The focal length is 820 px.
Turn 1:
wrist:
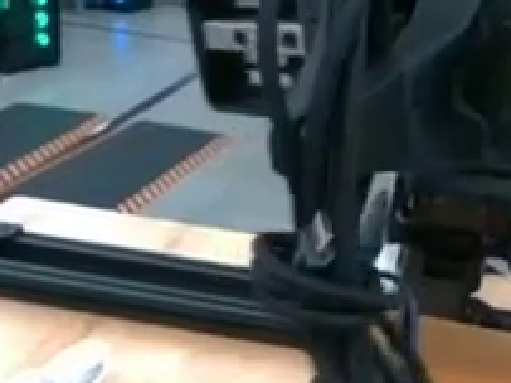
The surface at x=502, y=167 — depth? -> 22.9 cm
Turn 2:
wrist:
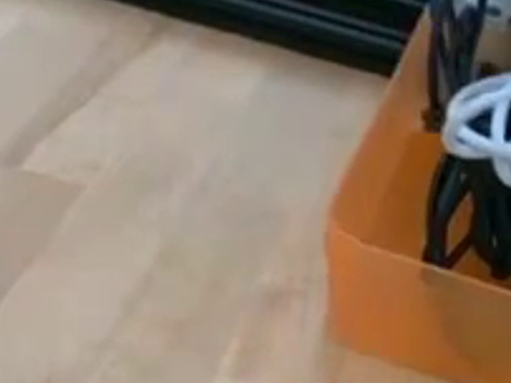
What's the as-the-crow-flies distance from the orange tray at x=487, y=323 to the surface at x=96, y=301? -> 16.2 cm
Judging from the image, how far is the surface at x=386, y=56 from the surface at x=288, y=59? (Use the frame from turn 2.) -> 5.7 cm
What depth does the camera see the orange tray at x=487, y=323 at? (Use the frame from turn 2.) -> 28.8 cm
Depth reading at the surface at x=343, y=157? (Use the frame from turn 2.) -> 42.7 cm
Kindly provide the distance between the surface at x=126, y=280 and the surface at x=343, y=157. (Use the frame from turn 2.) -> 13.5 cm
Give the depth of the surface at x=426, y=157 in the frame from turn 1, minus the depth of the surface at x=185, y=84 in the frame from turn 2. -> -24.4 cm
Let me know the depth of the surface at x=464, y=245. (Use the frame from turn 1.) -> 51.2 cm
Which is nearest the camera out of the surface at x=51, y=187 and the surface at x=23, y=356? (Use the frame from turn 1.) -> the surface at x=23, y=356
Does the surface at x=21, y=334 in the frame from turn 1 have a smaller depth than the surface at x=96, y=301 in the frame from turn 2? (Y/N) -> N
